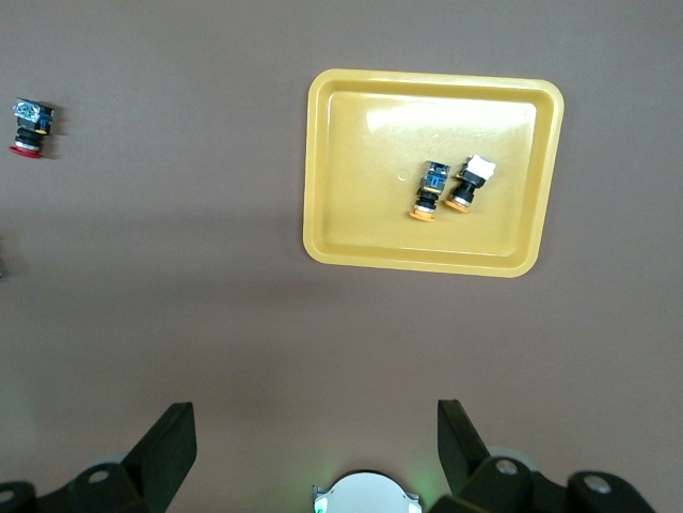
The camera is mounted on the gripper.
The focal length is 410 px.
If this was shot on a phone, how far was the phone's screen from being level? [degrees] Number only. 15
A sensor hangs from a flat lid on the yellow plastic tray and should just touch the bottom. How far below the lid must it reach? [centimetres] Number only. 2.3
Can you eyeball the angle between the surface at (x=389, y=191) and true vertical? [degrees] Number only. 90
